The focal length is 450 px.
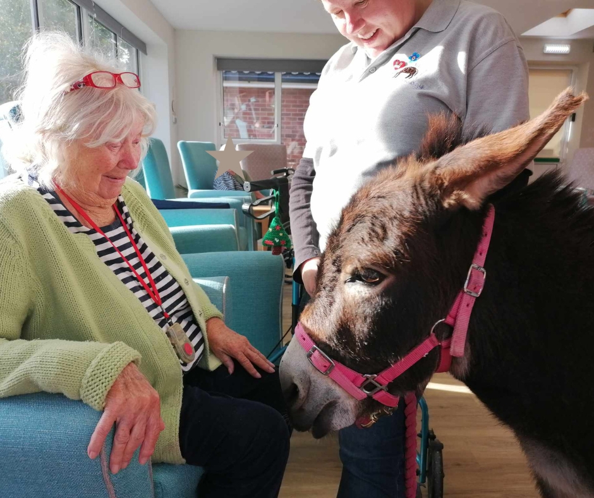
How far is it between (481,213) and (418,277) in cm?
16

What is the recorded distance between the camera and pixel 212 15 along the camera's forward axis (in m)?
7.46

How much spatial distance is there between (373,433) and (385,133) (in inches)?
29.7

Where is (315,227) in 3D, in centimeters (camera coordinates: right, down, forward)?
(6, -7, 135)

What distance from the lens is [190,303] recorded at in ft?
4.38

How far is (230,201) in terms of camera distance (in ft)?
13.9

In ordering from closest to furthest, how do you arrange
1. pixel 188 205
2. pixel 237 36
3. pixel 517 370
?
pixel 517 370 → pixel 188 205 → pixel 237 36

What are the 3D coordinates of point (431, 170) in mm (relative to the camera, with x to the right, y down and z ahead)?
(243, -142, 811)

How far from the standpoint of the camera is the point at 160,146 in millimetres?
4891

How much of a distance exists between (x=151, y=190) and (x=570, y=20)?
812cm

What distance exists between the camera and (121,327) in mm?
1087

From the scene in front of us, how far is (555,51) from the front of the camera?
8586mm

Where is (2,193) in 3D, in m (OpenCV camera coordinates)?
(-0.68, -0.13, 1.03)

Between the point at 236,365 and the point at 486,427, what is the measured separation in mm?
1444

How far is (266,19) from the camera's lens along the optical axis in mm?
7668

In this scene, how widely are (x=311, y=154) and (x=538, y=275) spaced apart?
75 centimetres

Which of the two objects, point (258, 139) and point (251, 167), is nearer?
point (251, 167)

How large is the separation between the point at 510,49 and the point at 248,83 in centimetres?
857

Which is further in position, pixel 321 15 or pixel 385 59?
pixel 321 15

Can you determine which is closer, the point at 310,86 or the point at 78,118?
the point at 78,118

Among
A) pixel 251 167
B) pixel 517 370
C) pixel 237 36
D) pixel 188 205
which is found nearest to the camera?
pixel 517 370

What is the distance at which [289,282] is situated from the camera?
14.4 ft

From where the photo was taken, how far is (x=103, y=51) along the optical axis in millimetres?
1406
